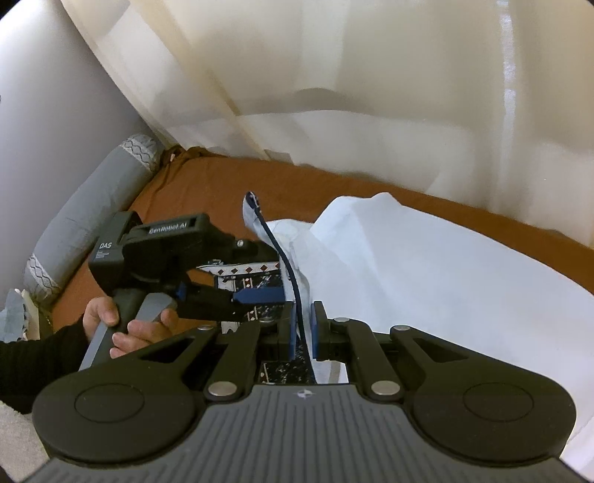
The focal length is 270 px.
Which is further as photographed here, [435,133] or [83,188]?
[83,188]

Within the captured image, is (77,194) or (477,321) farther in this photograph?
(77,194)

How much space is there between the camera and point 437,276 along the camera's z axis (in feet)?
0.830

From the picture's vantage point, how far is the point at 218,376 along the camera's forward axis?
0.197 ft

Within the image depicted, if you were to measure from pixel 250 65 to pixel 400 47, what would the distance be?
262 millimetres

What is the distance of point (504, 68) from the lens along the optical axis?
0.555 feet

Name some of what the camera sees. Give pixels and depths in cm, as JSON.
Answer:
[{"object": "brown bed sheet", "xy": [356, 186], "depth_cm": 40.4}, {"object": "curtain", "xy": [334, 74], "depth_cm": 31.8}]

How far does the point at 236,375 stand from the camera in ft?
0.202

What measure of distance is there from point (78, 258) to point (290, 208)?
2.254ft

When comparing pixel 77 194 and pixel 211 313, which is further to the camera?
pixel 77 194

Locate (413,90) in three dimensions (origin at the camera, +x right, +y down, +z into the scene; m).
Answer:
(0.133, -0.180, 0.267)

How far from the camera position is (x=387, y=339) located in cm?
8.5

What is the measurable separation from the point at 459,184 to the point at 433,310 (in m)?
0.195

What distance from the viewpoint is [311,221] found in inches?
15.28

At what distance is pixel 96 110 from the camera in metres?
0.640

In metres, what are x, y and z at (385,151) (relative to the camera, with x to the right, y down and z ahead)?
(0.125, -0.137, 0.373)

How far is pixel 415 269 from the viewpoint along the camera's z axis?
0.267 m

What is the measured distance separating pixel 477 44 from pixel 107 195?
90.7cm
